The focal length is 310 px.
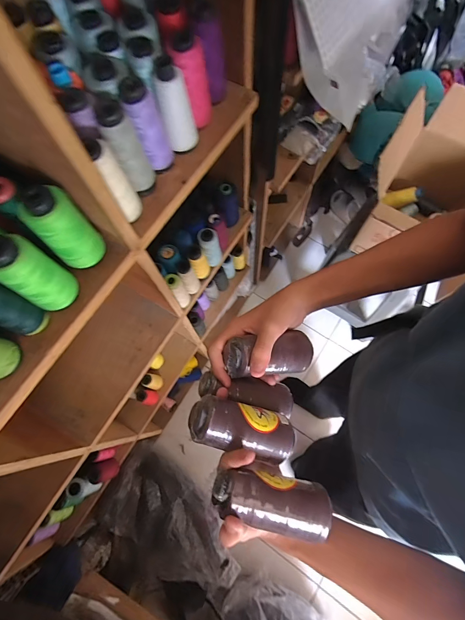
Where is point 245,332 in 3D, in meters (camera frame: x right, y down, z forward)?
(0.015, 0.026, 0.360)

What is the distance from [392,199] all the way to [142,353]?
848 mm

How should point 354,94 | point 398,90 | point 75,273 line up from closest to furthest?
point 75,273 → point 354,94 → point 398,90

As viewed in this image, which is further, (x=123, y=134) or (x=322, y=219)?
(x=322, y=219)

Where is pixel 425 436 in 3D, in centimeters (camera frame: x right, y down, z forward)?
(18.9, 12.4, 30.3)

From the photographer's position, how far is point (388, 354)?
45.3 cm

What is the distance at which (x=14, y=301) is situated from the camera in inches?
13.19

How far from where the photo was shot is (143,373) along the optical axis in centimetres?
71.3

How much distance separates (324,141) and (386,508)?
85.0 centimetres

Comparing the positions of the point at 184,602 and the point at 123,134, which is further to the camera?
the point at 184,602

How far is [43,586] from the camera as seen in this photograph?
0.76 m

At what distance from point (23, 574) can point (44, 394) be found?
49.4 cm

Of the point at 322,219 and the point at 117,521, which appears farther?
the point at 322,219

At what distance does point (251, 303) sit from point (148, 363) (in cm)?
81.3

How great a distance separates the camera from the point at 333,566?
1.028 feet

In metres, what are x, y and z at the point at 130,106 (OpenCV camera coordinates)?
(-0.117, -0.233, 0.353)

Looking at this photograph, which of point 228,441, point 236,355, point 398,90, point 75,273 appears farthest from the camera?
point 398,90

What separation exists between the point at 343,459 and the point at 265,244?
2.466ft

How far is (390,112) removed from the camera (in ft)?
3.83

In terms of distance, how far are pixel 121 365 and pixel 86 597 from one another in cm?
39.4

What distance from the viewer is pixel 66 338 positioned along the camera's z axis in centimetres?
39.3

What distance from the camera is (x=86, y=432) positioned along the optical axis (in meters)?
0.65

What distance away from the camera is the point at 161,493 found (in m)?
1.04
